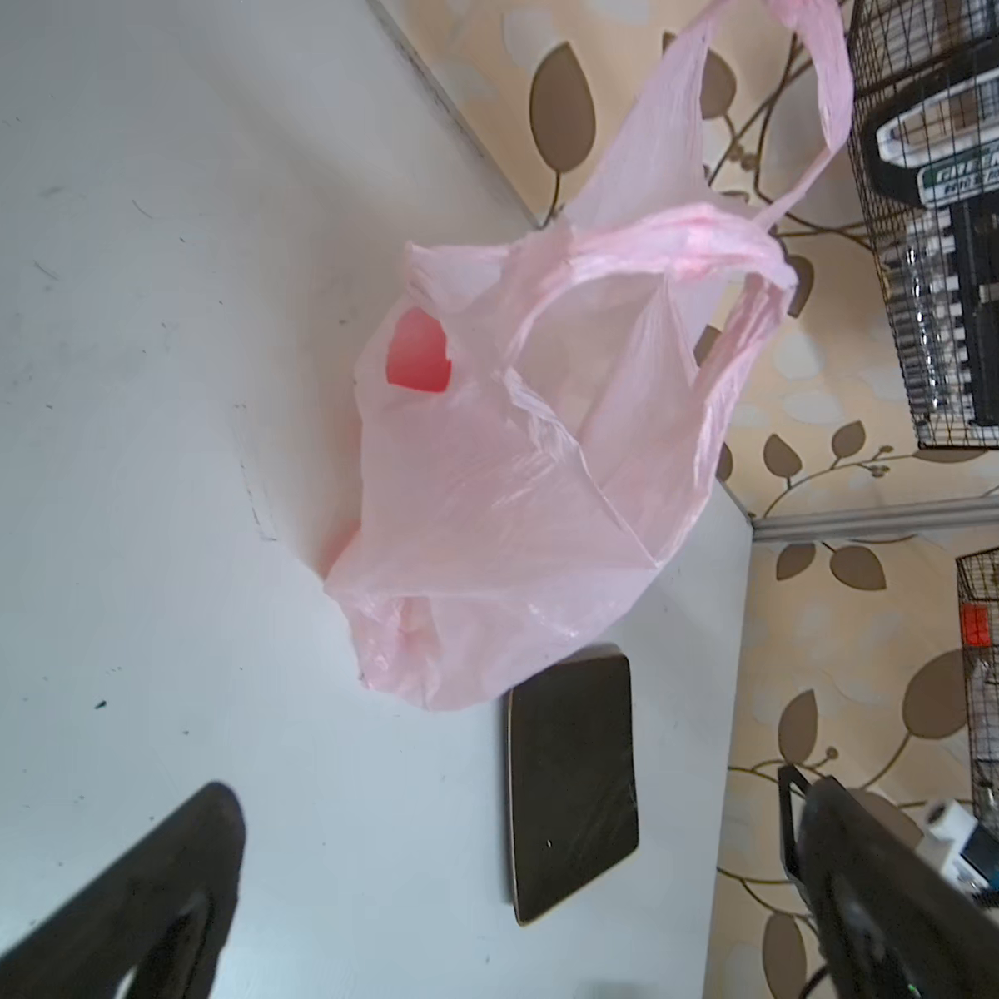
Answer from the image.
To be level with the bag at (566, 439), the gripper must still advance 0.147 m.
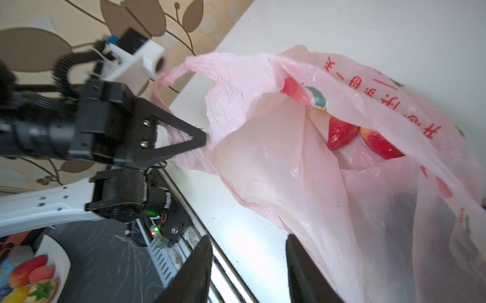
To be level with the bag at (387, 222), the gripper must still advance 0.108 m.
